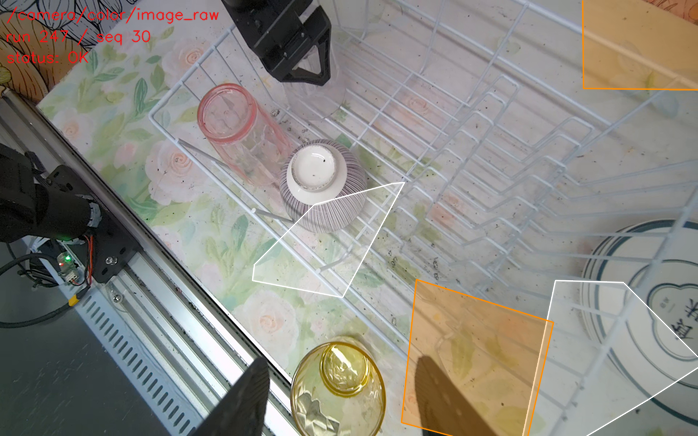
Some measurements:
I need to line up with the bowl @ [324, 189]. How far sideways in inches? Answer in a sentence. Centering the tool tip on the bowl @ [324, 189] calls for a sideways translation of 0.6 inches left.
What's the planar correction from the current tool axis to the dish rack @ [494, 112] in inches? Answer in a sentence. Centering the claw on the dish rack @ [494, 112] means moving it 8.7 inches right and 2.8 inches up.
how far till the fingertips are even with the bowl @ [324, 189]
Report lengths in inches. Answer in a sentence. For the fingertips to be even with the bowl @ [324, 189], the arm must advance 7.5 inches.
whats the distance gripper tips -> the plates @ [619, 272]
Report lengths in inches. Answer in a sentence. The separation between the fingertips and the plates @ [619, 272] measures 13.2 inches.
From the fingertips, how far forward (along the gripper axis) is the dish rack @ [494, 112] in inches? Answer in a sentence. Along where the gripper points, the separation between its tips and the dish rack @ [494, 112] is 12.3 inches.
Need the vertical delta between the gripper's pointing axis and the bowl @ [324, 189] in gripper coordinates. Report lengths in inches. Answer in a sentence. In the gripper's frame, the bowl @ [324, 189]'s up/down displacement from the approach line is 0.3 inches up.
